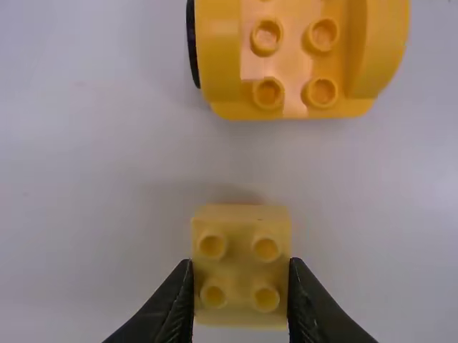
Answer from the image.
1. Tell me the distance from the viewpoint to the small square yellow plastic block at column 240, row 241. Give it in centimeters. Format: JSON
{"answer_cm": 9}
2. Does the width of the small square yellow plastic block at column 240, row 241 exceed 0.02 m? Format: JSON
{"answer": true}
